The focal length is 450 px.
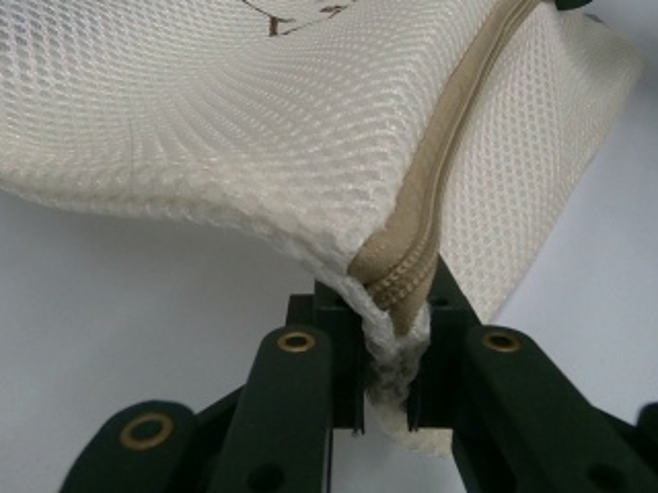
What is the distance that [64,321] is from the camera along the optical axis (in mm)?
115

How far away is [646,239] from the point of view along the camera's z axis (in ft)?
0.61

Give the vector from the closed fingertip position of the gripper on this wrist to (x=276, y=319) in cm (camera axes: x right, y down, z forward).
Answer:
(-2.4, 1.4, 1.7)

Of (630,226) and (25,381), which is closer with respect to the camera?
(25,381)

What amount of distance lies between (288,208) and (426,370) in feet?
0.12

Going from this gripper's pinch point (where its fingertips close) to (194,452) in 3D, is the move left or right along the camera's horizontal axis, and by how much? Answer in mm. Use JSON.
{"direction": "left", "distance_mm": 26}

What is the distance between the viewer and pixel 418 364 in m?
0.08

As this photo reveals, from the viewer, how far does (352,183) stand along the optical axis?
8.1cm

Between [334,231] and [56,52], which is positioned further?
[56,52]

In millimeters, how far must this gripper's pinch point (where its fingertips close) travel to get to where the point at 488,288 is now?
46

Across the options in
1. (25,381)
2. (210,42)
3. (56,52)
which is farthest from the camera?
(210,42)

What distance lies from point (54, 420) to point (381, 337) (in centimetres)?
8.1

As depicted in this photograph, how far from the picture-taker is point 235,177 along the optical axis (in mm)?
79

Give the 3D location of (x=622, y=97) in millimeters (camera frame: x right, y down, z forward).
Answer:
(154, -78, 233)

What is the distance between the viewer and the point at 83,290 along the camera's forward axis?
120 mm

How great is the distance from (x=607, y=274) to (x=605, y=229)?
0.075 feet

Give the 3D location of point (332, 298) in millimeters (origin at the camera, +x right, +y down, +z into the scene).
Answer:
(1, 10, 82)

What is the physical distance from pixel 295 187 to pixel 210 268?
0.210 feet

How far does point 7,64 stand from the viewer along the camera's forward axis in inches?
4.71

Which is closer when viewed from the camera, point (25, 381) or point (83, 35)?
point (25, 381)

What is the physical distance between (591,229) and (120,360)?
7.04 inches

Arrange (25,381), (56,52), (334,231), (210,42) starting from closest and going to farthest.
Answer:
(334,231), (25,381), (56,52), (210,42)

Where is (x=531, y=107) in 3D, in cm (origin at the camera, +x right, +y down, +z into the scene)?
(8.2, -5.6, 18.0)

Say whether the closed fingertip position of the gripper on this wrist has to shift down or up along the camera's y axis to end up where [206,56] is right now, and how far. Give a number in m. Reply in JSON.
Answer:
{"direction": "up", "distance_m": 0.081}

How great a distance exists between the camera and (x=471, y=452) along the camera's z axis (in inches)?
2.71

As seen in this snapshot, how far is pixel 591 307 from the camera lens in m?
0.16
